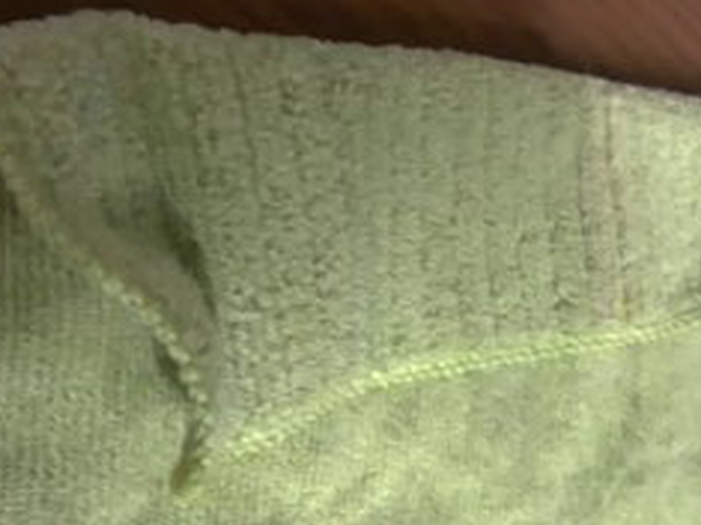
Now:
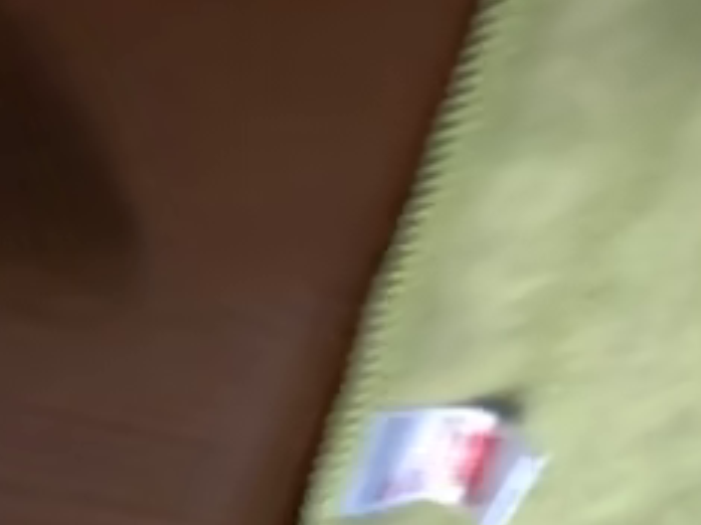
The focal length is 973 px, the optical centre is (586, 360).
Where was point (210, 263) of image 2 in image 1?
out of view
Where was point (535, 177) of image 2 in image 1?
out of view
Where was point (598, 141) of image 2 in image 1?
out of view
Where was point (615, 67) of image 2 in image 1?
out of view
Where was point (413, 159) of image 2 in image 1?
out of view
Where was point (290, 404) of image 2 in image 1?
out of view
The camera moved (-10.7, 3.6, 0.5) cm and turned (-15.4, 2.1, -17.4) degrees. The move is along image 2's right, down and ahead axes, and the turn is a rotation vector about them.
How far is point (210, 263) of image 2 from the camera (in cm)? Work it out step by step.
In image 1: out of view, so can't triangulate
Depth ≈ 12.8 cm
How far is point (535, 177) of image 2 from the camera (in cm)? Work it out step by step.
In image 1: out of view, so can't triangulate
Depth ≈ 16.3 cm
